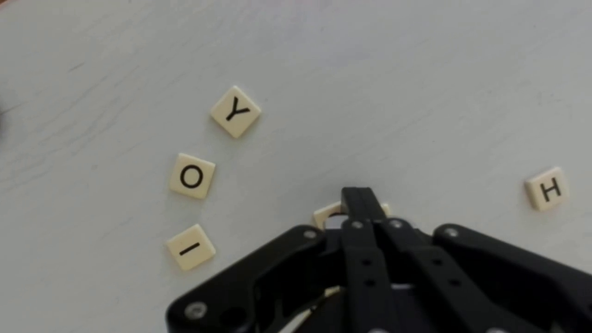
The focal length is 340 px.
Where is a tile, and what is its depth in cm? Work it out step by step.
Location: (235, 112)
Edges: (221, 98), (250, 125)
Span in the image = sqrt((250 - 221)^2 + (125 - 98)^2) = 40 px
Physical span ≈ 1.9 cm
Distance = focal length * physical span / span in the image = 340 * 1.9 / 40 = 16.1 cm
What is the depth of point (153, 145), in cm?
16.6
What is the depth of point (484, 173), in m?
0.184
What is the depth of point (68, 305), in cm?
17.4
